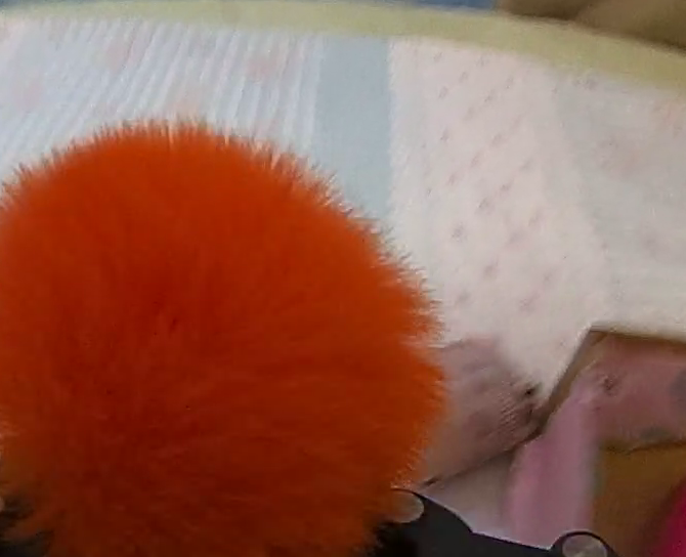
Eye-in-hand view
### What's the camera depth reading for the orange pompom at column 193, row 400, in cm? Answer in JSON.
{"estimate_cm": 7.0}

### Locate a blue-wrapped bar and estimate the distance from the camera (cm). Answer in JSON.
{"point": null, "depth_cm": null}

